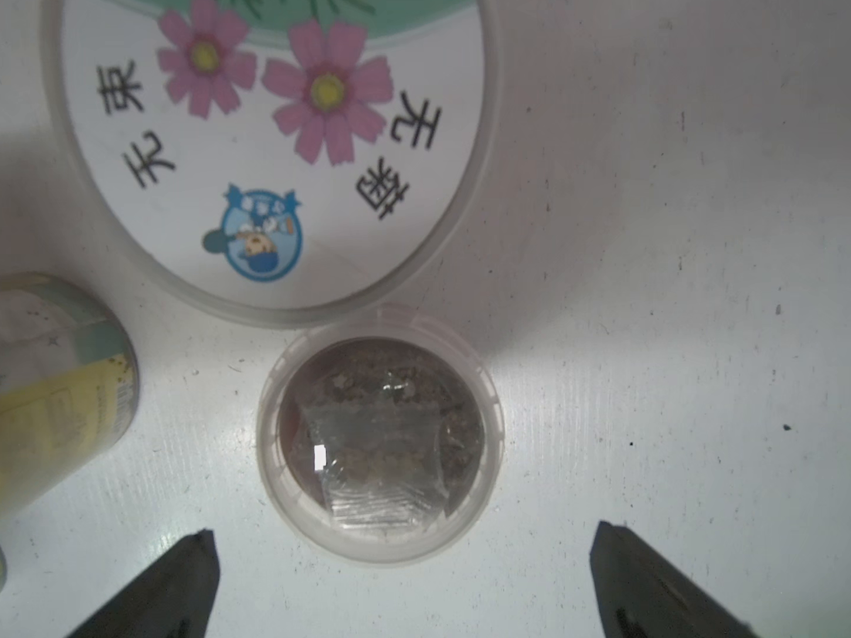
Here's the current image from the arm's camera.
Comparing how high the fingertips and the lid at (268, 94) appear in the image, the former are lower.
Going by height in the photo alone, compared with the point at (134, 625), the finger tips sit higher.
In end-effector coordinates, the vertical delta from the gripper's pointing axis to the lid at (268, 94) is 0.091 m up.
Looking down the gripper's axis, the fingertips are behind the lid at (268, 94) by 0.016 m.
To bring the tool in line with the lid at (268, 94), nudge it left.
